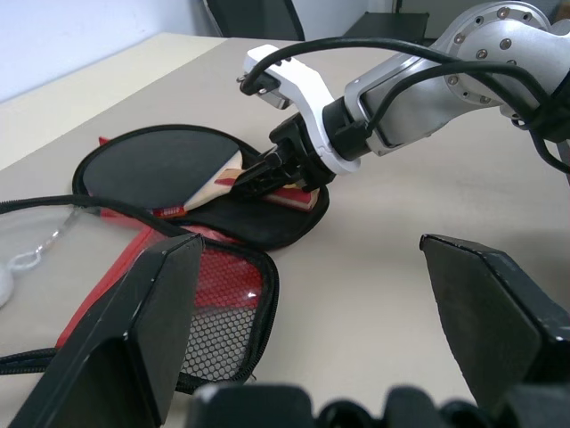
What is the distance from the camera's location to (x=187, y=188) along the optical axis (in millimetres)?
340

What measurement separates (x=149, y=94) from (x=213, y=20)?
480 mm

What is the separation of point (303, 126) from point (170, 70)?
0.479m

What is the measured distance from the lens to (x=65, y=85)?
0.618m

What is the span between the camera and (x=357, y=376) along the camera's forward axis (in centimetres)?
20.5

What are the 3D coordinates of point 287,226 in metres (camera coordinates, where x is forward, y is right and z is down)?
(0.290, 0.002, 0.009)

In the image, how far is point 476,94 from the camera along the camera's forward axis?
0.698ft

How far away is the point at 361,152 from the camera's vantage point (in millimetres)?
255

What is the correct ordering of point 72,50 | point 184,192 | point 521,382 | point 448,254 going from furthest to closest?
point 72,50, point 184,192, point 448,254, point 521,382

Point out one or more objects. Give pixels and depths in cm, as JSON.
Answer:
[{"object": "opened case", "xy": [249, 228], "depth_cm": 28.6}]

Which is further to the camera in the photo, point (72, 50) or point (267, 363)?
point (72, 50)

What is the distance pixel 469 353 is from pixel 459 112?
0.623ft

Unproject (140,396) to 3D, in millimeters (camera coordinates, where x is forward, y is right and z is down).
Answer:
(65, -27, 34)

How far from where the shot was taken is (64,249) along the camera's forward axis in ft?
0.962

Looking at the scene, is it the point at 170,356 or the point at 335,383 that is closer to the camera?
the point at 170,356

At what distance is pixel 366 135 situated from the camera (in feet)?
0.786

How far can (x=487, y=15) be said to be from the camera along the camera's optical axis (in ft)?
0.649

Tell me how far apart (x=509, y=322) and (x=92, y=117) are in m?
0.565
